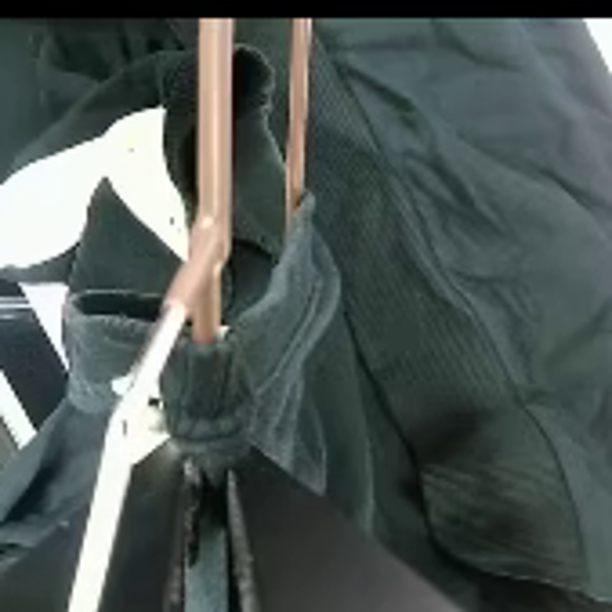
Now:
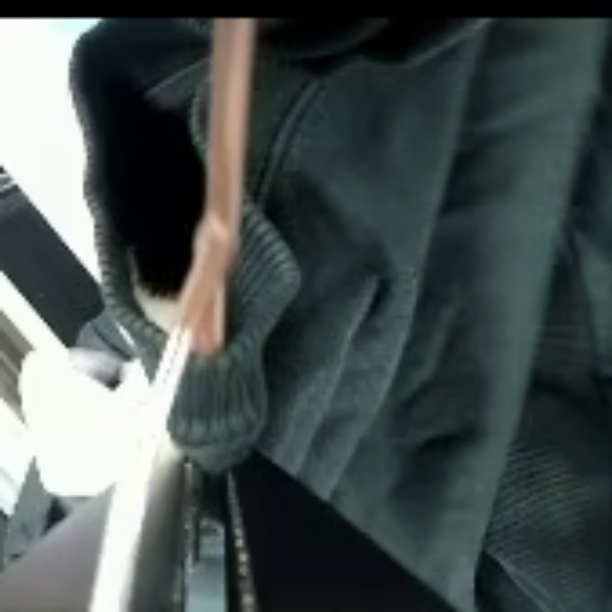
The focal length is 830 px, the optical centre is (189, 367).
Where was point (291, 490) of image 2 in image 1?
on the gripper
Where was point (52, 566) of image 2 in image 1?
on the gripper
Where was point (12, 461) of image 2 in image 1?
out of view
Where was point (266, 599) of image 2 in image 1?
on the gripper
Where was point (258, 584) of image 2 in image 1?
on the gripper
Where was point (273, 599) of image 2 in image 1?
on the gripper
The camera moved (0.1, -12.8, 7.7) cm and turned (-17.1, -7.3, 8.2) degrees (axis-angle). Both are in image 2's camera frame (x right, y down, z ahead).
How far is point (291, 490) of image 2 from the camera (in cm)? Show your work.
In image 1: it moves with the camera, so can't triangulate
Estimated depth ≈ 12.7 cm
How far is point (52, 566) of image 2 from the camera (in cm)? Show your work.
In image 1: it moves with the camera, so can't triangulate
Estimated depth ≈ 11.2 cm
